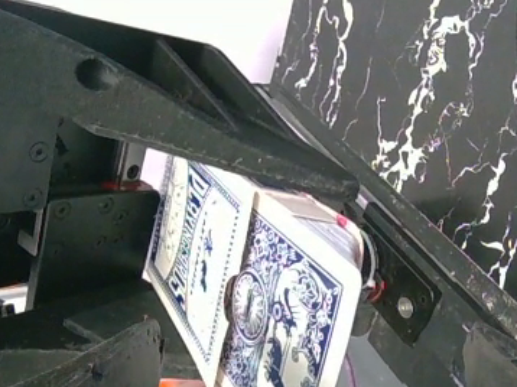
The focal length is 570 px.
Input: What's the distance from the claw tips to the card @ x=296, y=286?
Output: 0.7 in
